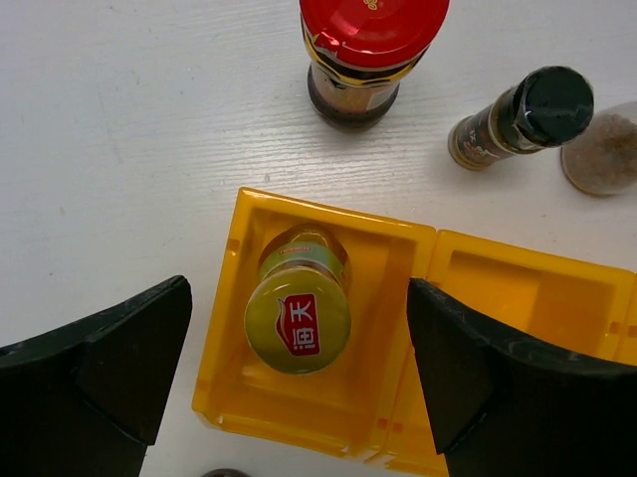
Please report the distance between the lens and the spot at (345, 387).
Answer:
31.1 centimeters
Between the spot at (86, 373) and the spot at (438, 107), which is at greater depth?
Answer:
the spot at (438, 107)
Please determine how far apart the spot at (552, 307) and the spot at (438, 107) are.
Answer:
17.1 centimeters
Depth estimate for the spot at (131, 40), please.
Answer:
30.3 centimeters
How far is the spot at (552, 307) from where the picture was taken?
Answer:
28.1 centimeters
Checking: how far is the spot at (570, 334) from my camera right now?
Answer:
25.6 centimeters
What distance is the spot at (311, 93) from the camera at?
Answer:
28.8 centimeters
